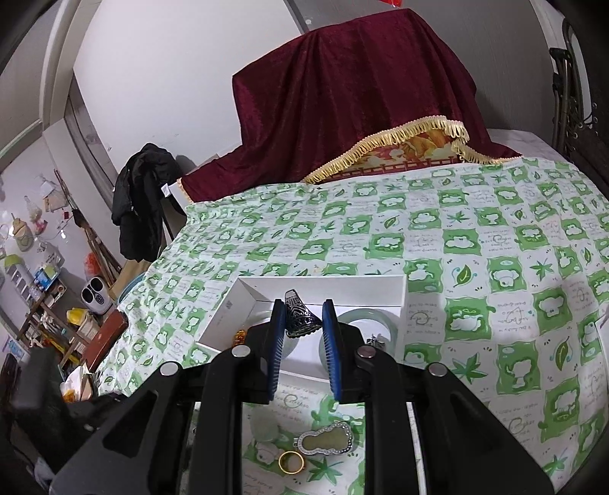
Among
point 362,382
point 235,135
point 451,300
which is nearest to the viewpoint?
point 362,382

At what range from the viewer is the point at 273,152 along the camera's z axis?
1.447 feet

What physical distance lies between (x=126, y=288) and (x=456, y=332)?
4.958ft

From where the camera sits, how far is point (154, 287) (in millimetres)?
429

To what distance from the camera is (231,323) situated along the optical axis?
246 millimetres

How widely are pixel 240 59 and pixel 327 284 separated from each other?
0.813 metres

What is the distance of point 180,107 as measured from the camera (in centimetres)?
78.8

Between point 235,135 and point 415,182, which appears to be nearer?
point 415,182

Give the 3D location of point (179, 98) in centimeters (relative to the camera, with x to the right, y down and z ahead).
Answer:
(-53.4, -65.4, 75.6)

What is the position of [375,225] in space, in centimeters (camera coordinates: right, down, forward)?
(9.7, -3.2, 30.3)

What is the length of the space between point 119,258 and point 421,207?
2927 mm

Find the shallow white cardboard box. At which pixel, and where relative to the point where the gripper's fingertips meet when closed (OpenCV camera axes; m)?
(244, 308), offset (-0.071, 0.035, 0.138)

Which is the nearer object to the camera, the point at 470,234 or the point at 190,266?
the point at 470,234

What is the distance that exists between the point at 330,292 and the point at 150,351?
0.290 metres

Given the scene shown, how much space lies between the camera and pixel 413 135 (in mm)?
336

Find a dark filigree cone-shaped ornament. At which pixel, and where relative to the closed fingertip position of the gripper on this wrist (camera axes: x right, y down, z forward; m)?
(299,314), offset (-0.003, -0.001, -0.004)

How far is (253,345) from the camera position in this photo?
85mm

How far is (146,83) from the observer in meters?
0.731

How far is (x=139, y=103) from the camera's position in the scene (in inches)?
32.35
